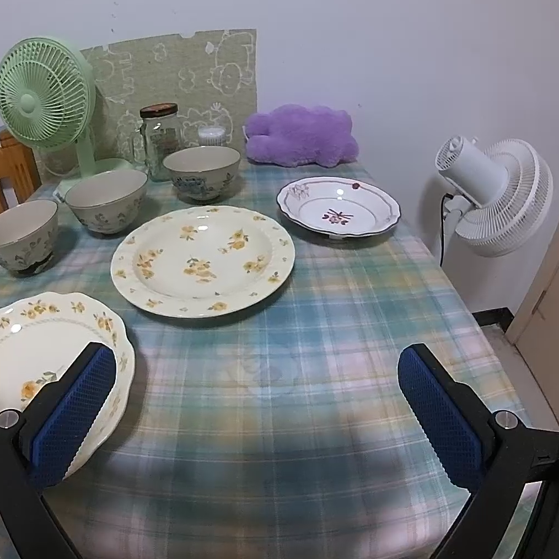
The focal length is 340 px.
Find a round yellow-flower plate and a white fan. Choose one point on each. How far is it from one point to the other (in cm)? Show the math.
Round yellow-flower plate: pixel (203, 252), depth ≈ 42.1 cm
White fan: pixel (493, 196), depth ≈ 59.4 cm
Difference in the image plane ≈ 58.5 cm
Depth difference = 59.4 - 42.1 = 17.3 cm
Straight-line distance = sqrt(difference in the image plane^2 + depth difference^2) = sqrt(58.5^2 + 17.3^2) = 61.0 cm
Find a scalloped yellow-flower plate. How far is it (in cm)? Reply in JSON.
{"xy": [38, 357], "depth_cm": 27.4}
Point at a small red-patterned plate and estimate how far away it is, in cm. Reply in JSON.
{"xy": [339, 212], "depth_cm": 49.8}
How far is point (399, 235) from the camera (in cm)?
45.3
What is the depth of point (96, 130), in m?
0.688
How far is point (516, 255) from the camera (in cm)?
95.8
